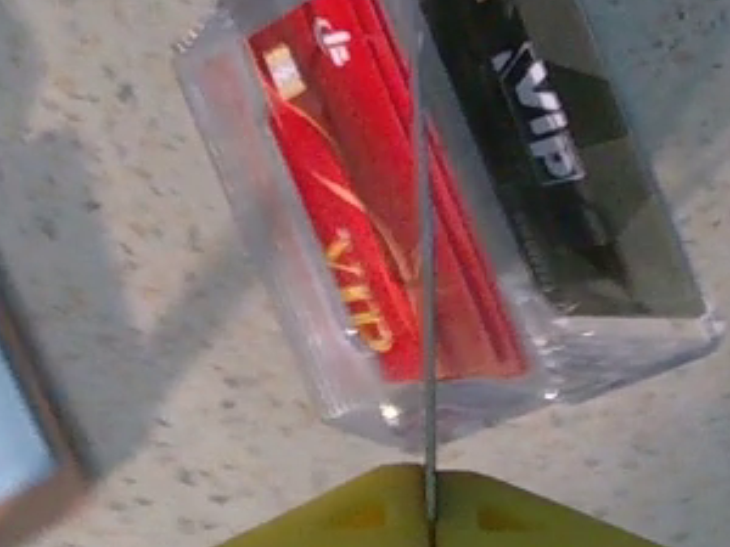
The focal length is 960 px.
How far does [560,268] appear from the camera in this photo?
0.207 meters

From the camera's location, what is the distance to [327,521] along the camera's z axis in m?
0.081

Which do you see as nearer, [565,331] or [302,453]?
[565,331]

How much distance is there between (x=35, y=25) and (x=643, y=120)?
155mm

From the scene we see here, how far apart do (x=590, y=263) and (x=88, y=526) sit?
14.2cm

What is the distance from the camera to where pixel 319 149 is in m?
0.209

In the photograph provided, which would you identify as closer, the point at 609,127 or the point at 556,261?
the point at 609,127

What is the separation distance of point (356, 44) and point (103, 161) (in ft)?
0.266

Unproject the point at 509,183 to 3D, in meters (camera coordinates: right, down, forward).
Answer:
(0.032, -0.020, 0.209)

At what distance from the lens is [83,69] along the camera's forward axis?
0.235 metres

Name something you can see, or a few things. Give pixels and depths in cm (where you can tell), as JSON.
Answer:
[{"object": "clear box", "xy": [614, 356]}, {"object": "credit card", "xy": [470, 297], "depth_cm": 19.6}]

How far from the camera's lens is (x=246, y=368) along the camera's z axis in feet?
0.806

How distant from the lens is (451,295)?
0.200 metres

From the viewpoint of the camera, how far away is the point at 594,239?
0.194 meters

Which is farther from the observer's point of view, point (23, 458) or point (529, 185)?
point (23, 458)

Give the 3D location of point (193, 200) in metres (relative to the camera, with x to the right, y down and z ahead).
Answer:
(-0.043, -0.019, 0.240)

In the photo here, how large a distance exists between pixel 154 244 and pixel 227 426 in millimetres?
49

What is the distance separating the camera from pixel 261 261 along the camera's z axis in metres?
0.243
